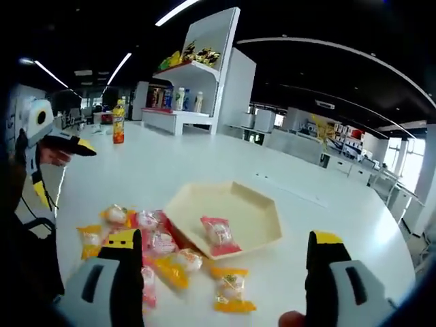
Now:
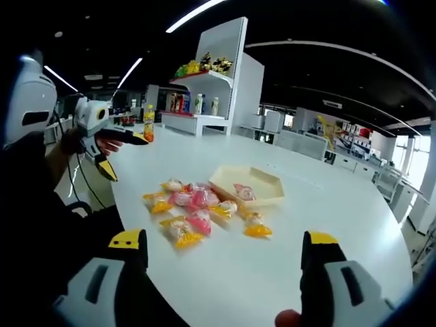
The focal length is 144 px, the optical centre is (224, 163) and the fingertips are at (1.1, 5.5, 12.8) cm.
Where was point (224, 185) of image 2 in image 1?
[186, 220]
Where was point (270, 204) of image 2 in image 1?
[257, 248]
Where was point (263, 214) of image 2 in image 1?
[246, 270]
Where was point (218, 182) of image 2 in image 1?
[177, 214]
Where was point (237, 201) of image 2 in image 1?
[201, 254]
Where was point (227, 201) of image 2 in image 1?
[186, 252]
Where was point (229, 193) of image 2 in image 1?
[188, 239]
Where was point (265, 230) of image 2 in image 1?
[245, 308]
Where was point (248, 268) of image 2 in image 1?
out of view
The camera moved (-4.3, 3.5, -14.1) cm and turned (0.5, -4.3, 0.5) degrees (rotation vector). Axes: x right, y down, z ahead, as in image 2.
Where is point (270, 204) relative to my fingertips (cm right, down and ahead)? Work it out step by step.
Same point in image 1: (257, 248)
Lens distortion: too large to triangulate
Depth by eye ≈ 32.1 cm
Right of the camera ≈ 10.9 cm
Down from the camera ≈ 9.6 cm
From the fingertips = (right, down, depth) − fingertips = (10.9, 9.6, 32.1) − (1.1, 5.5, 12.8) = (9.8, 4.1, 19.3) cm
Between the fingers? no
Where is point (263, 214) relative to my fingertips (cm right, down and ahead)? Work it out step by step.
Same point in image 1: (246, 270)
Lens distortion: too large to triangulate
Depth by eye ≈ 30.2 cm
Right of the camera ≈ 8.9 cm
Down from the camera ≈ 11.4 cm
From the fingertips = (right, down, depth) − fingertips = (8.9, 11.4, 30.2) − (1.1, 5.5, 12.8) = (7.8, 5.9, 17.4) cm
Between the fingers? no
